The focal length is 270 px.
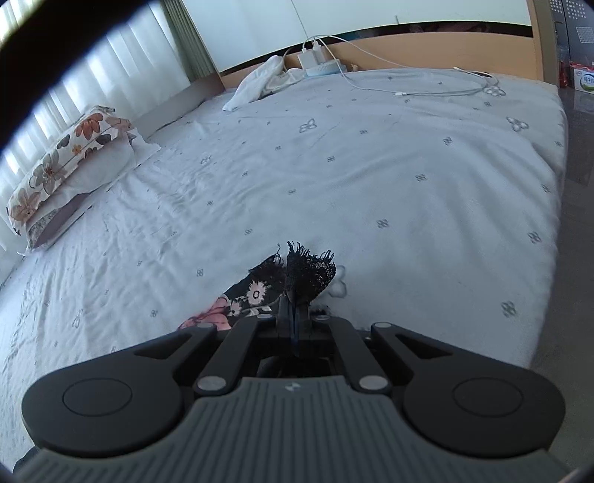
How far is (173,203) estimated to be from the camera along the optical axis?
0.528 meters

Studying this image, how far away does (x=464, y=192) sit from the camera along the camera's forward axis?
0.825 feet

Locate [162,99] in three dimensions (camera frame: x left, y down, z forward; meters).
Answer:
(0.776, -0.798, 1.361)

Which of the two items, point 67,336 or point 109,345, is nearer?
point 109,345

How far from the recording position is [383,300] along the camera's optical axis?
0.214 metres

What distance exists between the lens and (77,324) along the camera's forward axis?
353 mm

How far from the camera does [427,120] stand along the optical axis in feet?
1.238

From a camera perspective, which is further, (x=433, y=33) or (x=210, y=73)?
(x=210, y=73)

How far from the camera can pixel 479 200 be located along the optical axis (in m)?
0.236

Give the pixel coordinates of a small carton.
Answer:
(583, 80)

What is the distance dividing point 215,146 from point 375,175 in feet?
1.639

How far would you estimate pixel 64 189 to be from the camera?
2.727 feet

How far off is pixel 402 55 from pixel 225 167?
598mm

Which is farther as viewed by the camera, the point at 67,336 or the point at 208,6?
the point at 208,6

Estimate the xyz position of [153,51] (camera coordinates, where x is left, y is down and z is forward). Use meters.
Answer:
(0.829, -1.083, 1.211)

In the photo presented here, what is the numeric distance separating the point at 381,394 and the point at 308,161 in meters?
0.403

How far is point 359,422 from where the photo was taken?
0.043 metres

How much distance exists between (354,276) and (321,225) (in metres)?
0.085
